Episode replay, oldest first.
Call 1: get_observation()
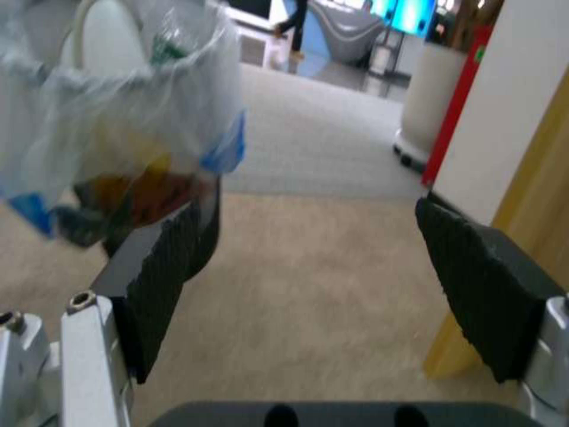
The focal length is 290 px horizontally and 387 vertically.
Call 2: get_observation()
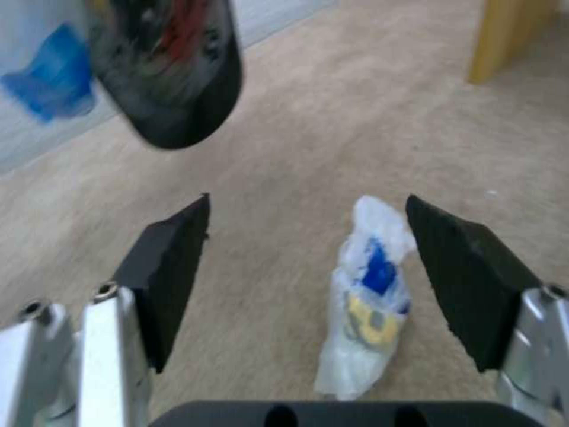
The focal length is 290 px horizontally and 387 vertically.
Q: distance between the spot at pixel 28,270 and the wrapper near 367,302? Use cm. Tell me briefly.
approx 48.4 cm
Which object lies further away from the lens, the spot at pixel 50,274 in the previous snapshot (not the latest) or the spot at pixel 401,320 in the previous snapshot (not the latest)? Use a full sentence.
The spot at pixel 401,320 in the previous snapshot (not the latest) is deeper.
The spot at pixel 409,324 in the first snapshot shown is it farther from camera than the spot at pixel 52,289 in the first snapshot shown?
Yes.
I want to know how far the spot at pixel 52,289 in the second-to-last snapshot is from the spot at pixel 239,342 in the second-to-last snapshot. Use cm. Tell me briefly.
Close to 33.7 cm.
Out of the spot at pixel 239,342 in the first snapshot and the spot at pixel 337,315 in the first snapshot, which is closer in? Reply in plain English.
The spot at pixel 239,342 in the first snapshot, it seems.
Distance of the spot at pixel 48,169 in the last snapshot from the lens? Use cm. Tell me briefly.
59.2 cm or so.
